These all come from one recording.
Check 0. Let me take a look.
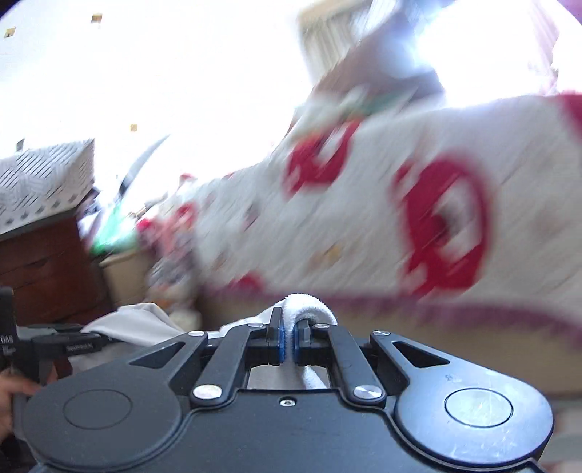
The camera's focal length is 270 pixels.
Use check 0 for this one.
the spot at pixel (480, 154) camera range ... 0.36 meters.
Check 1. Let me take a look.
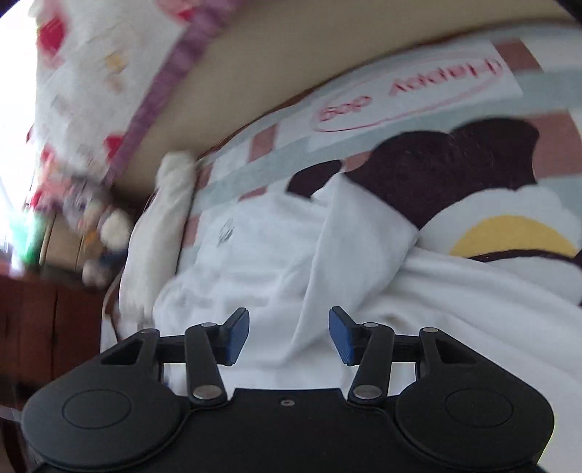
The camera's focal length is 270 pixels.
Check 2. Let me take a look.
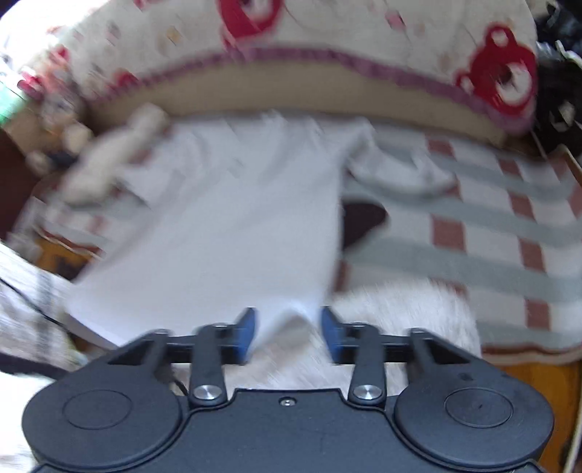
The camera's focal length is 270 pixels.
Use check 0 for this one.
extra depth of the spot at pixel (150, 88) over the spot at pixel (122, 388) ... 1.18 meters.
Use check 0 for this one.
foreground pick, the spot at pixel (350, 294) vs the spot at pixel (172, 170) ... The spot at pixel (350, 294).
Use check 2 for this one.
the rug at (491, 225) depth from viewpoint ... 0.43 meters.
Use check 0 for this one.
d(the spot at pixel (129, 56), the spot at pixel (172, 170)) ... 0.85 meters.
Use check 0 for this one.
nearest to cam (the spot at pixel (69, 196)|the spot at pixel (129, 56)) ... The spot at pixel (69, 196).
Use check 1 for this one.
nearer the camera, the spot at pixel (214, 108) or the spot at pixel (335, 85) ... The spot at pixel (335, 85).
